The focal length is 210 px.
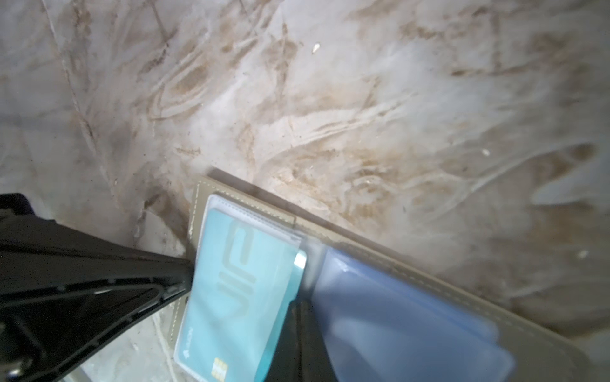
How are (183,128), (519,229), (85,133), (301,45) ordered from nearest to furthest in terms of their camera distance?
(519,229), (301,45), (183,128), (85,133)

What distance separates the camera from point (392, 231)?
0.283 ft

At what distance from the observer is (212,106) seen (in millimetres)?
115

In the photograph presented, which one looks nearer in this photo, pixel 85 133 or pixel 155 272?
pixel 155 272

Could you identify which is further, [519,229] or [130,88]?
[130,88]

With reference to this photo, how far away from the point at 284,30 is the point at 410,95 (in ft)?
0.205

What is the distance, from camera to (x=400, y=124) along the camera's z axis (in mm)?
83

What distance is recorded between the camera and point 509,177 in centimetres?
7.2

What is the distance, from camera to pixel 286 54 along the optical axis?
9.8cm

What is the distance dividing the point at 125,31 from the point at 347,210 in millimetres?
172

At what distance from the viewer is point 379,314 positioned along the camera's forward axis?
0.083 metres

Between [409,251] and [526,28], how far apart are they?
7.9 centimetres

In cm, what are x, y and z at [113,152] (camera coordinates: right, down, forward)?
(-12.8, -2.4, 14.7)

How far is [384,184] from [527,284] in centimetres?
5.5

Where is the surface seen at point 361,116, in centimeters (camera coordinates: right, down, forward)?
(2.5, -2.8, 8.8)

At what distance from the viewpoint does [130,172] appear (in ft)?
0.463

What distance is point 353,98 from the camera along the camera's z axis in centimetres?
8.9

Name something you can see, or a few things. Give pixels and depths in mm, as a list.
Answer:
- teal card (237, 281): 103 mm
- blue card (396, 314): 81 mm
- grey-taupe card holder (429, 274): 82 mm
